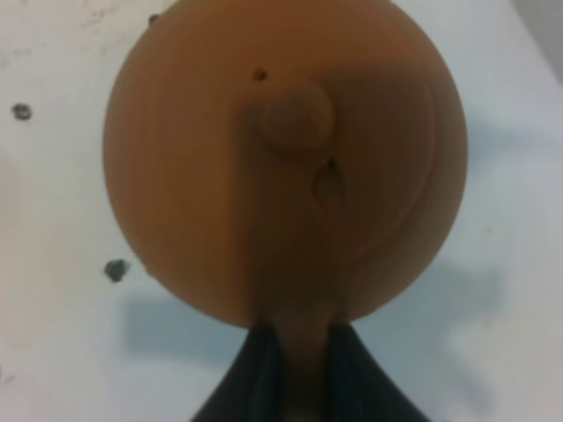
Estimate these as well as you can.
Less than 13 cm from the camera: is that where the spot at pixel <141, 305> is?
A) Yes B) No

B

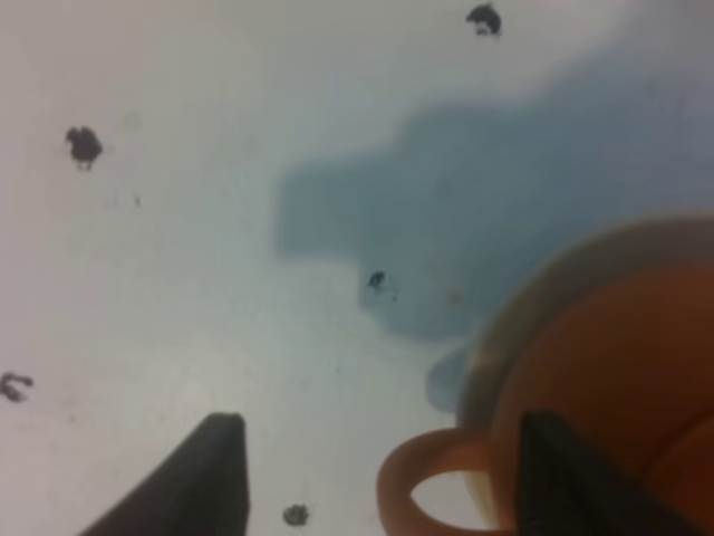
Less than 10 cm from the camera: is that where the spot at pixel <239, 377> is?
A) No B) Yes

A

